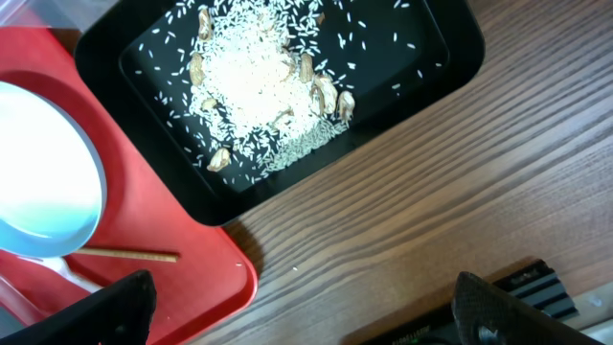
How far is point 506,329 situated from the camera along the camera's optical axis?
2.78 inches

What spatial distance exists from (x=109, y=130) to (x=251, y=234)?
0.567ft

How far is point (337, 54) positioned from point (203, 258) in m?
0.25

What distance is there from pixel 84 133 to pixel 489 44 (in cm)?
36.3

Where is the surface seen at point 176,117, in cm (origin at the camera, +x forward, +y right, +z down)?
(29.0, -11.9, -5.1)

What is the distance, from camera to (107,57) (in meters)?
0.27

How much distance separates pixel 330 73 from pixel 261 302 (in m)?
0.26

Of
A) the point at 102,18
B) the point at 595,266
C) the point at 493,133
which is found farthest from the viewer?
the point at 595,266

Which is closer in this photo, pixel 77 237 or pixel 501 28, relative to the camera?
pixel 501 28

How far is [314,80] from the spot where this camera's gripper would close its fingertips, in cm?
20.5

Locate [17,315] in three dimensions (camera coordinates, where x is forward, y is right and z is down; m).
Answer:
(0.385, -0.356, 0.179)

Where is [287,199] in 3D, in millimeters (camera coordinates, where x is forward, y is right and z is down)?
(311, -16, 28)

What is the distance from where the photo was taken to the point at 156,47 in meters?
0.27

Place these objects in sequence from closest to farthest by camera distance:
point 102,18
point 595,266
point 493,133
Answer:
point 102,18 < point 493,133 < point 595,266

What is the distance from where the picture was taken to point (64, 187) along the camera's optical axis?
1.061 feet

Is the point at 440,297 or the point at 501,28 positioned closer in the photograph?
the point at 501,28

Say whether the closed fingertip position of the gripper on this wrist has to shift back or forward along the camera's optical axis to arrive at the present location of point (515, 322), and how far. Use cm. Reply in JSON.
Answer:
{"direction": "back", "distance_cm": 2.7}

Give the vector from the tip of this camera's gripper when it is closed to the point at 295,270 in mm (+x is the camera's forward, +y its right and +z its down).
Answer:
(241, -8, 72)

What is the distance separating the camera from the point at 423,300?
33.3 cm

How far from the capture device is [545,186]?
282 millimetres

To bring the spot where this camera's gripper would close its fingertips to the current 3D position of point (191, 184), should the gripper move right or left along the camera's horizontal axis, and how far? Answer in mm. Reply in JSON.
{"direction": "left", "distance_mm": 107}

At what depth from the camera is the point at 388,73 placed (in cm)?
26.1

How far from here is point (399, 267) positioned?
323 mm

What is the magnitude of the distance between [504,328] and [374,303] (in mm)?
291

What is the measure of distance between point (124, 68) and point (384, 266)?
1.039 ft

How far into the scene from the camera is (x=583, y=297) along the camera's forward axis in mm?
314

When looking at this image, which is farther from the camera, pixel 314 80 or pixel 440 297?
pixel 440 297
